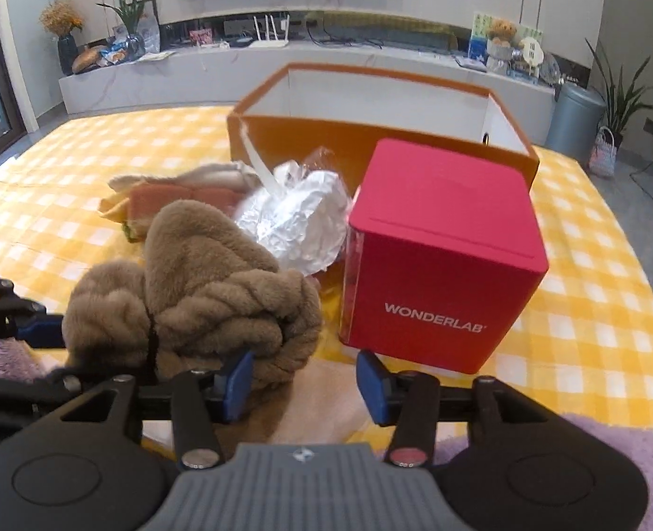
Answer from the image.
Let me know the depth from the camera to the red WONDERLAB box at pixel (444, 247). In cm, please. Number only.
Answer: 17.7
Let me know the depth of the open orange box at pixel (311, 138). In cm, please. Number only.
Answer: 30.1
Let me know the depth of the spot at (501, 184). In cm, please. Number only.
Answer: 22.4
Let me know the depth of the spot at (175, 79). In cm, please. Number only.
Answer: 170.4
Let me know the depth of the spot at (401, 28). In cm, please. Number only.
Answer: 152.6
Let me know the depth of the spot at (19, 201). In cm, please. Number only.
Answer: 41.5
